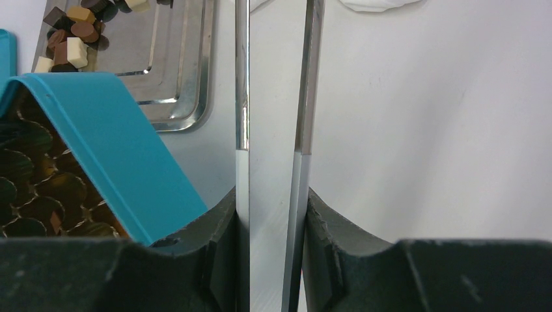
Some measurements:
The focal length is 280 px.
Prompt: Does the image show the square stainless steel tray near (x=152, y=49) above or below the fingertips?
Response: above

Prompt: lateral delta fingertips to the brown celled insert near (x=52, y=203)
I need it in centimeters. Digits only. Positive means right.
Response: -18.2

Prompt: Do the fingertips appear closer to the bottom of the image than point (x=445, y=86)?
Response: yes

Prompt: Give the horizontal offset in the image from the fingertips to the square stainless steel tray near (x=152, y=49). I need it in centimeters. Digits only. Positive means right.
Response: -16.3

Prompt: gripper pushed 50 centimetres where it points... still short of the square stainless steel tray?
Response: no

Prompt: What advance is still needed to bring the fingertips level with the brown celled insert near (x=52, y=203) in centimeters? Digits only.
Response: 3.4

